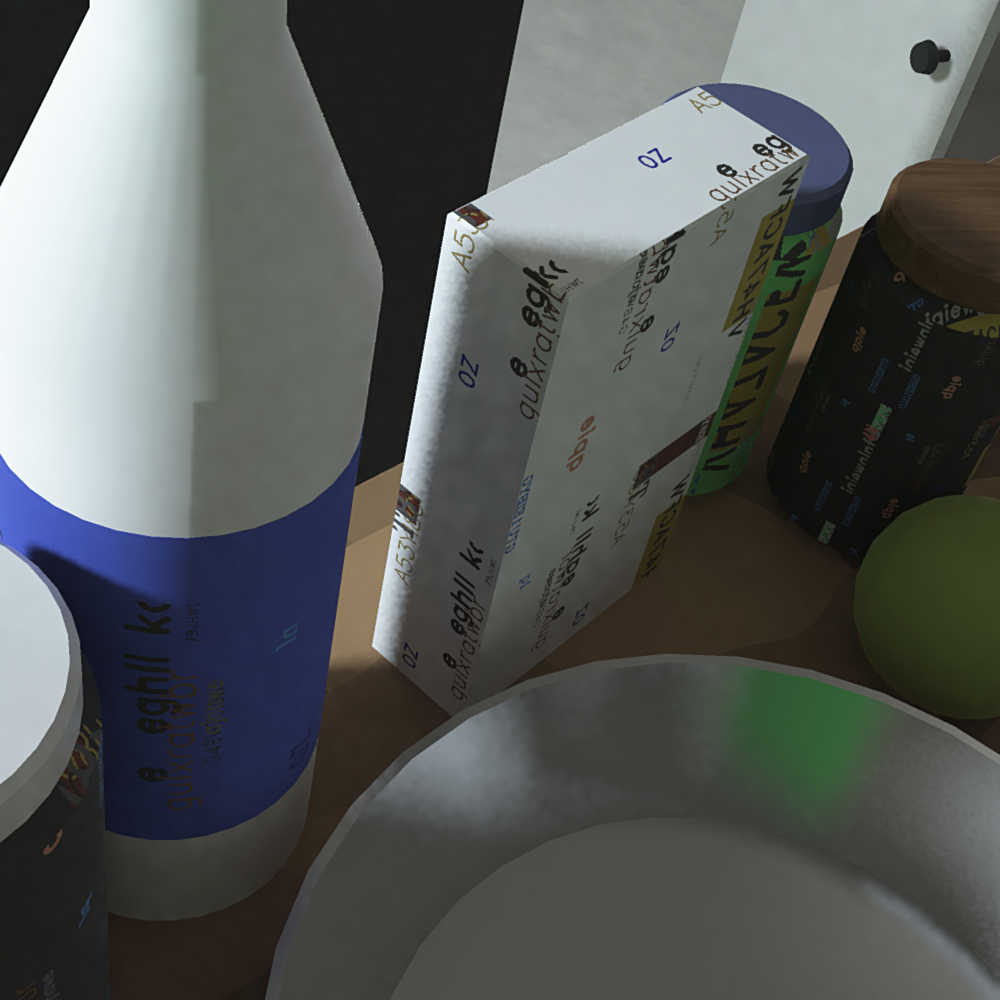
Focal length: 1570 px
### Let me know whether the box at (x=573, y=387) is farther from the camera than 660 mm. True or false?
false

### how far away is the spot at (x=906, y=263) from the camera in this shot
459 mm

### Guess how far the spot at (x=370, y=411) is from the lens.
1131 mm

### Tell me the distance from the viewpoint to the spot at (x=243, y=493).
294 mm

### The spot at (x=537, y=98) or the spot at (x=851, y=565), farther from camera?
the spot at (x=537, y=98)

